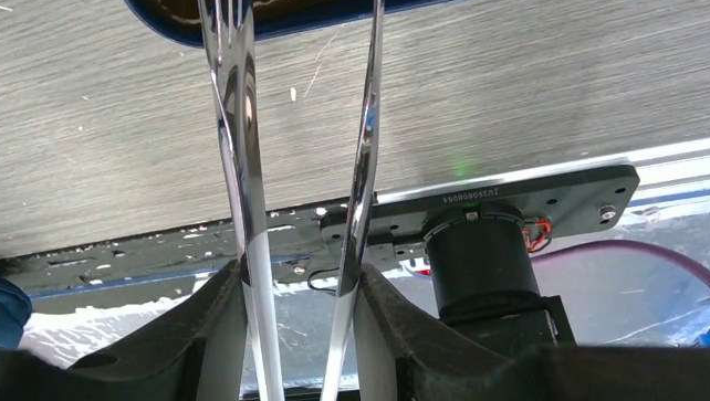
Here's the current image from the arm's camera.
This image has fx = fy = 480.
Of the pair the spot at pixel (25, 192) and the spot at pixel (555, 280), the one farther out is the spot at pixel (555, 280).
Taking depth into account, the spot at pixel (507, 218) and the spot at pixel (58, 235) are 30.5 cm apart.
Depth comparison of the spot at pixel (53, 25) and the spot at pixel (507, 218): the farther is the spot at pixel (507, 218).
